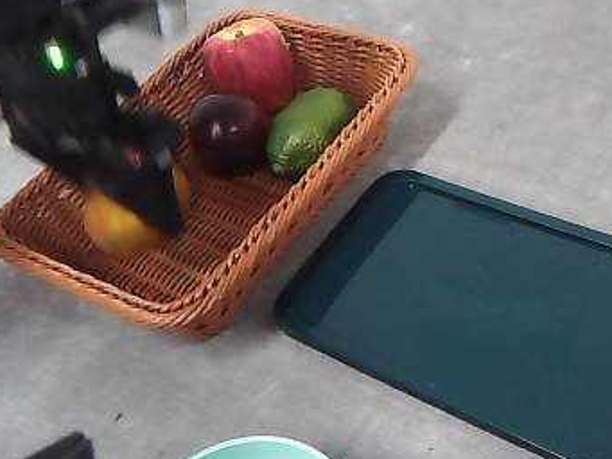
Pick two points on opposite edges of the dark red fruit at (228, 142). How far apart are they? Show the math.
True span ~ 5.9 cm
Edges: (228, 95), (228, 176)
Span in the image = 176 - 95 = 81 px
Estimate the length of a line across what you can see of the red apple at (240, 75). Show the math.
True span ~ 6.8 cm
Edges: (213, 89), (290, 50)
Span in the image = sqrt((290 - 213)**2 + (89 - 50)**2) = 86 px
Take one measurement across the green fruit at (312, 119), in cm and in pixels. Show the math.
True span ~ 7.6 cm
Edges: (270, 167), (339, 89)
Span in the image = sqrt((339 - 270)**2 + (167 - 89)**2) = 104 px
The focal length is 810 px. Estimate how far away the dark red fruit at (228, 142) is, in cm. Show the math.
Distance = focal length * true span / span in the image = 810 * 5.9 / 81 = 59.0 cm
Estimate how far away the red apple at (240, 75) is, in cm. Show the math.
Distance = focal length * true span / span in the image = 810 * 6.8 / 86 = 64.0 cm
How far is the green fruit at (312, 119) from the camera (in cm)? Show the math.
Distance = focal length * true span / span in the image = 810 * 7.6 / 104 = 59.2 cm
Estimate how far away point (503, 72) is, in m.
0.676
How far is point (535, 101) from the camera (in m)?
0.646
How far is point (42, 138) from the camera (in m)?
0.456
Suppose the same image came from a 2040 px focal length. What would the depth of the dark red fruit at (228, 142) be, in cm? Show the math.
Distance = focal length * true span / span in the image = 2040 * 5.9 / 81 = 148.6 cm
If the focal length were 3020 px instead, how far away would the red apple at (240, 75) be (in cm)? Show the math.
Distance = focal length * true span / span in the image = 3020 * 6.8 / 86 = 238.8 cm
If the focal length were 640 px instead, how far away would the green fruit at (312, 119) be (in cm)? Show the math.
Distance = focal length * true span / span in the image = 640 * 7.6 / 104 = 46.8 cm
